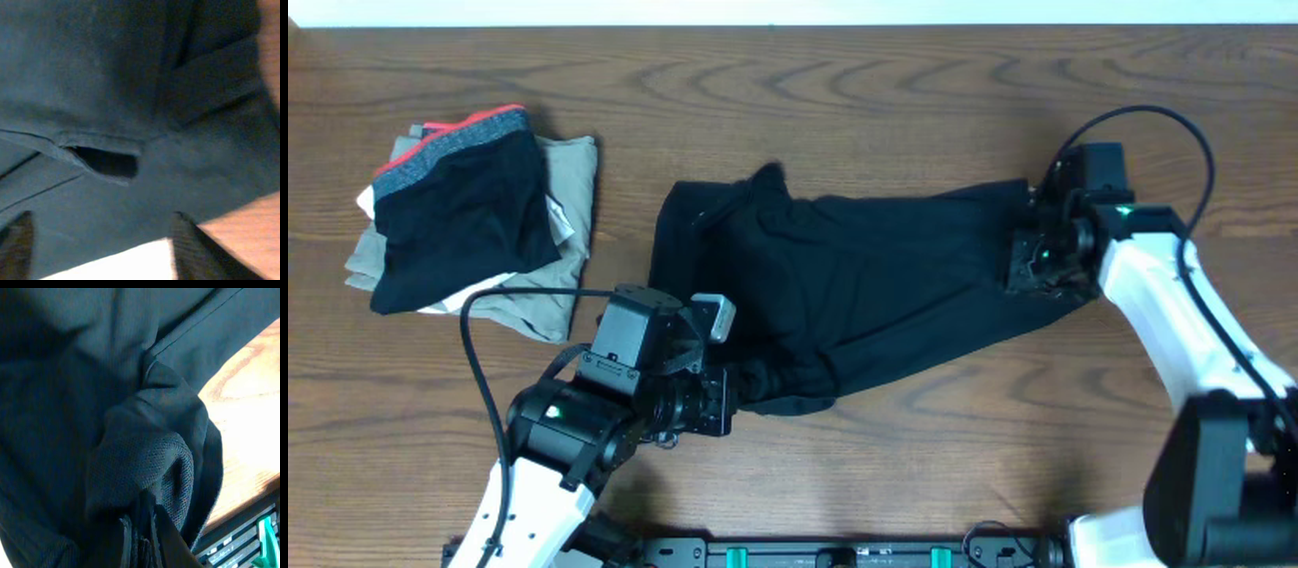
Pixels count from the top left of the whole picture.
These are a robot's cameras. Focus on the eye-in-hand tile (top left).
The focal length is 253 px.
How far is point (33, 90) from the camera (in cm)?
15.1
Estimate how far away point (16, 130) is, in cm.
15.4
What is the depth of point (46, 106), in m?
0.15
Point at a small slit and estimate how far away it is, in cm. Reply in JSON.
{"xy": [106, 162], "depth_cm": 14.5}
